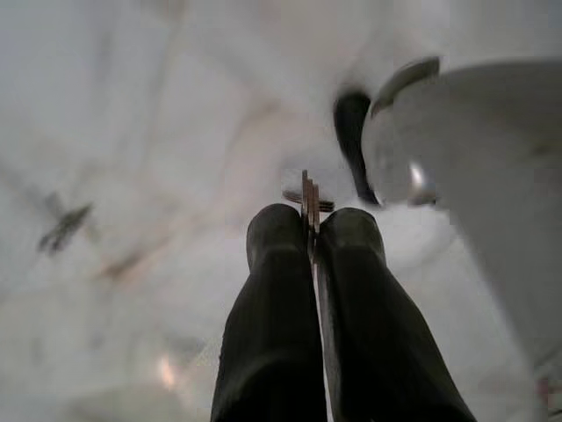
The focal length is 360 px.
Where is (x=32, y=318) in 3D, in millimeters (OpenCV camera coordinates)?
(-630, 286, 915)

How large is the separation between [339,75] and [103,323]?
801mm

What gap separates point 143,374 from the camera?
0.930 metres

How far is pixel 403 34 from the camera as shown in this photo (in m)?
0.548

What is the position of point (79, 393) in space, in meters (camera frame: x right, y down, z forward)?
(-0.549, 0.512, 0.979)

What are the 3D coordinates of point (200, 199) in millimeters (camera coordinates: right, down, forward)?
(-160, -15, 720)

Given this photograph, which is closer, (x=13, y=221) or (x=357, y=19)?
(x=357, y=19)

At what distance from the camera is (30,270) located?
2.861 feet

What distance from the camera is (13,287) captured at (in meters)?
0.892

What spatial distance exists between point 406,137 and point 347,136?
408mm

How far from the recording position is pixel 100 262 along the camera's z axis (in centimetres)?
83.2

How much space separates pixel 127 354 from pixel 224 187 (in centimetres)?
54.6

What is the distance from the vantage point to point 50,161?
78.2 cm

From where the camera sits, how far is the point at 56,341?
925 millimetres

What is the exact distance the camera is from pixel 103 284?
85.5cm

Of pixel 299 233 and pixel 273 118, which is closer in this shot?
pixel 299 233

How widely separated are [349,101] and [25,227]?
0.779 metres

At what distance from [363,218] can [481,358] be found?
951 millimetres

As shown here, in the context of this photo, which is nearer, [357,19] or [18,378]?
[357,19]

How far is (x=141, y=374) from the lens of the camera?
3.053 feet

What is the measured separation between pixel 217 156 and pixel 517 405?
944mm

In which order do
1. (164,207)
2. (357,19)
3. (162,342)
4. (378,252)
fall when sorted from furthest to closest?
(162,342)
(164,207)
(357,19)
(378,252)

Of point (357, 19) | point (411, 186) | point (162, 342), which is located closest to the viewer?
point (411, 186)
